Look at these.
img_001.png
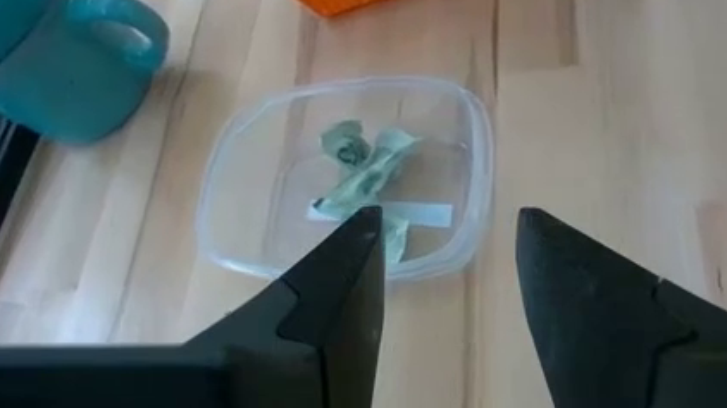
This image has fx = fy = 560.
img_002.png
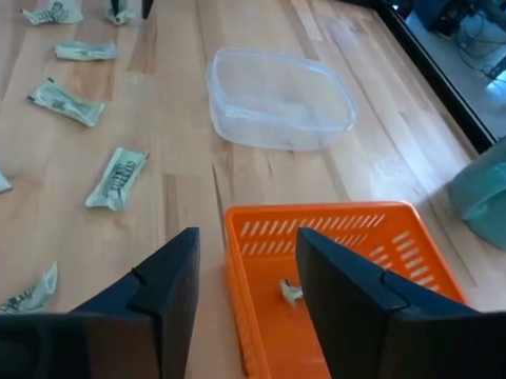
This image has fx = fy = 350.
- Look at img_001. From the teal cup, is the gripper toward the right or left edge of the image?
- Right
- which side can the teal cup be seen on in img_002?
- Right
